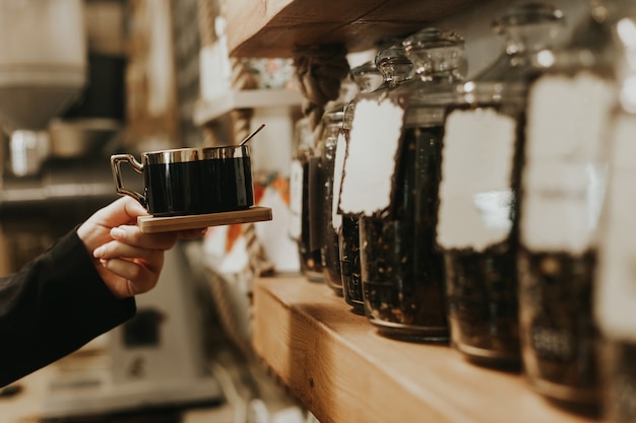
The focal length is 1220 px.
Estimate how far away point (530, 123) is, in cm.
80.2
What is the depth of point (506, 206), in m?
0.85
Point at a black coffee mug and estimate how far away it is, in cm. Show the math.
Position in the image: (190, 180)
Edge pixels: (115, 180), (251, 181)
Size in the image = sqrt((251 - 115)**2 + (181 - 180)**2) = 136 px
Real size ~ 13.0 cm
Depth = focal length * real size / size in the image = 1220 * 13.0 / 136 = 116.6 cm
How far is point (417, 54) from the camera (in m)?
1.01
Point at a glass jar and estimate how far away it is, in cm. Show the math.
Position in the image: (415, 202)
Edge pixels: (396, 336), (433, 28)
Size in the image = sqrt((433 - 396)**2 + (336 - 28)**2) = 310 px
Real size ~ 24.9 cm
Depth = focal length * real size / size in the image = 1220 * 24.9 / 310 = 98.0 cm
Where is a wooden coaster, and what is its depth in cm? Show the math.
Position in the image: (202, 220)
Edge pixels: (138, 225), (270, 213)
Size in the image = sqrt((270 - 138)**2 + (225 - 213)**2) = 133 px
Real size ~ 12.5 cm
Depth = focal length * real size / size in the image = 1220 * 12.5 / 133 = 114.7 cm
